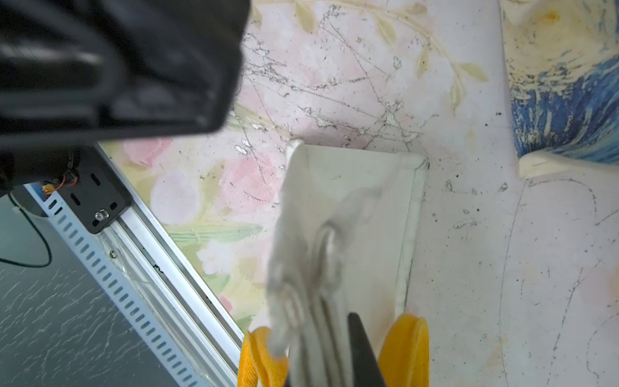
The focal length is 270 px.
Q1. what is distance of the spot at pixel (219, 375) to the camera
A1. 0.372 metres

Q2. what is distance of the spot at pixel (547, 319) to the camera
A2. 0.266 metres

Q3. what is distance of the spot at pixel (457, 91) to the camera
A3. 0.235 metres

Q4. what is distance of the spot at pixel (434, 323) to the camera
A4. 0.293 metres

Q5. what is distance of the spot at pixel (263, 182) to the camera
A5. 0.296 metres

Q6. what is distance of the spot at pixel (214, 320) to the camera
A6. 0.355 metres

